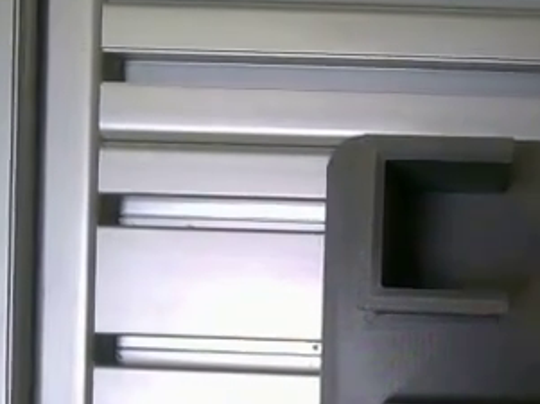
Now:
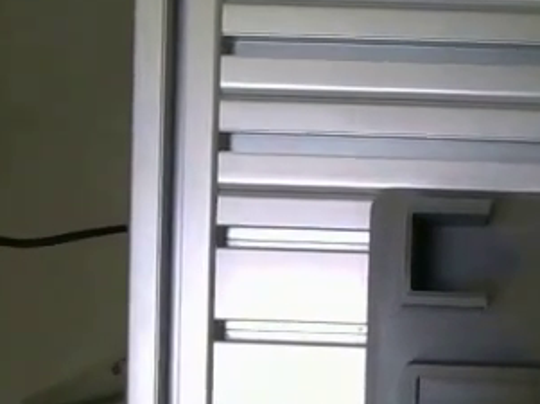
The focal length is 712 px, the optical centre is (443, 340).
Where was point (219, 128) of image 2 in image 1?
[103, 47]
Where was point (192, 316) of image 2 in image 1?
[63, 328]
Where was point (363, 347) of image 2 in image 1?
[316, 375]
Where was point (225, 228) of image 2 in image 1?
[112, 198]
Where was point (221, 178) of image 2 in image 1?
[105, 123]
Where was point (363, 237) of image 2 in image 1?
[317, 211]
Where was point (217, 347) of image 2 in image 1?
[100, 374]
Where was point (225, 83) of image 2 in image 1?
out of view
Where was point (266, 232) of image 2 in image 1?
[173, 204]
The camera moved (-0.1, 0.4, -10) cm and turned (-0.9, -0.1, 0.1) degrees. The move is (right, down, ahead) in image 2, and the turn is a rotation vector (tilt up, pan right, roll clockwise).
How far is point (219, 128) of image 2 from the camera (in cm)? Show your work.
In image 1: (103, 47)
Lens distortion: small
Corrected for the turn = (103, 47) rotated by (0.9, 0.1, -0.1) degrees = (102, 35)
Disparity in x = 102 - 219 = -117 px
Pixels from centre = 102 - 443 = -341 px
Depth = (focal length × move right - pixels from centre × move ahead) / disparity = (712 × (-0.1) - (-341) × (-10)) / (-117) = (-71.2 - 3410) / (-117) = -3481.2 / (-117) = 29.8 cm
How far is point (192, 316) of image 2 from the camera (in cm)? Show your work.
In image 1: (63, 328)
Lens distortion: small
Corrected for the turn = (63, 328) rotated by (0.9, 0.1, -0.1) degrees = (64, 317)
Disparity in x = 64 - 192 = -128 px
Pixels from centre = 64 - 443 = -379 px
Depth = (focal length × move right - pixels from centre × move ahead) / disparity = (712 × (-0.1) - (-379) × (-10)) / (-128) = (-71.2 - 3790) / (-128) = -3861.2 / (-128) = 30.2 cm
